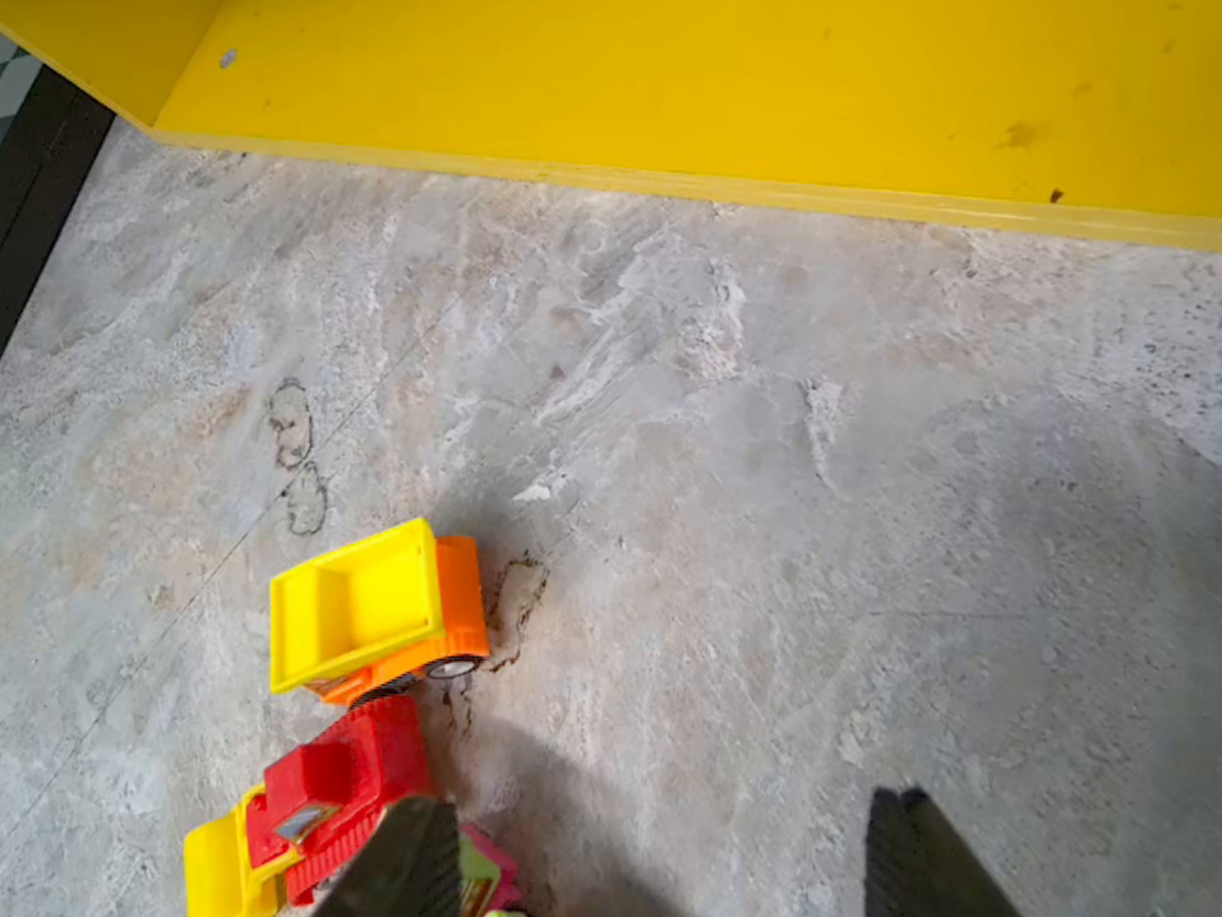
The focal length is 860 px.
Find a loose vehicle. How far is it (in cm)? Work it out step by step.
Position in the image: (381, 606)
Edge pixels: (271, 651), (478, 578)
Size in pixels = √((478 - 271)² + (651 - 578)²) = 219 px
Real size ≈ 5.0 cm
Distance from the camera = focal length × real size / size in pixels = 860 × 5.0 / 219 = 19.6 cm
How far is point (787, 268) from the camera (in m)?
0.22
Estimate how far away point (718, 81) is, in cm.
23.7
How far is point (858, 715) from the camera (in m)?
0.17
